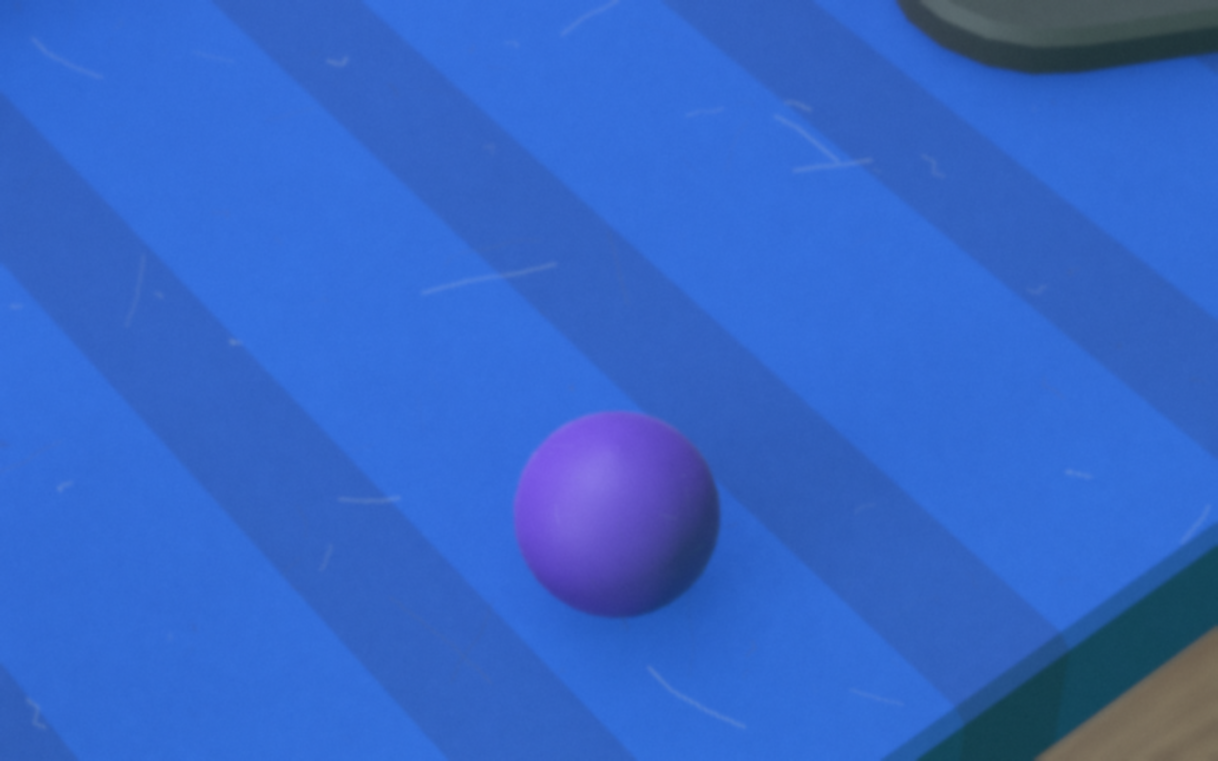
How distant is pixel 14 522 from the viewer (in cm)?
40.9

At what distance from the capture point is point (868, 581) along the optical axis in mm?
399

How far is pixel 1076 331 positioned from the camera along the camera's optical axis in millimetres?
428

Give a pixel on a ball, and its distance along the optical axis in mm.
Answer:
(617,515), 376 mm

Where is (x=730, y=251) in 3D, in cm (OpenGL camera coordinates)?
(1.8, 2.0, -44.0)

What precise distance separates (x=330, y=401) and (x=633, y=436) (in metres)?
0.06

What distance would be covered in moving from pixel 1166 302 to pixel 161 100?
0.16 meters

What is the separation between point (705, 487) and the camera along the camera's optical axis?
0.38 metres

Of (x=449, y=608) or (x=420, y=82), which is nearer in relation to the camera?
(x=449, y=608)

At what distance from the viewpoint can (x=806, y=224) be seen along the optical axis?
0.44m

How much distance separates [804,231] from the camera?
1.452 feet

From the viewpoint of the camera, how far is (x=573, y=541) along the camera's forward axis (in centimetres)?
37.8

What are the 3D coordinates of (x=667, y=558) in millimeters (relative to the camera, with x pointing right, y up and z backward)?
(8, -23, -379)

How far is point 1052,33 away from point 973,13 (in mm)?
13

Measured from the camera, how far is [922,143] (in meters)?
0.45

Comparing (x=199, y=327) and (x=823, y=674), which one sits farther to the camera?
(x=199, y=327)

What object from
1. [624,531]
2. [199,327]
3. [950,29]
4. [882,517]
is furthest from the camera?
[950,29]

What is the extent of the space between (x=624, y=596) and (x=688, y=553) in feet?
0.03
